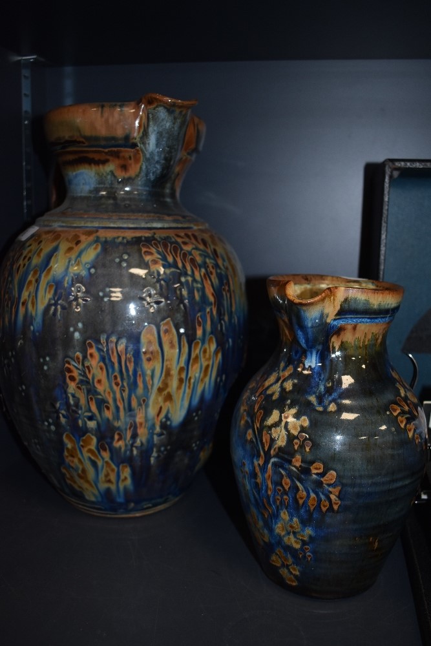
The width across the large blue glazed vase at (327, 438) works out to 14.5 centimetres.
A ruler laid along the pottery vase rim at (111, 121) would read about 13.0 centimetres.
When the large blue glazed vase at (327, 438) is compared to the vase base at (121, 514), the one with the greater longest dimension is the large blue glazed vase.
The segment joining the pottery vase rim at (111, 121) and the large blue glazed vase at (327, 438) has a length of 31.3 centimetres.
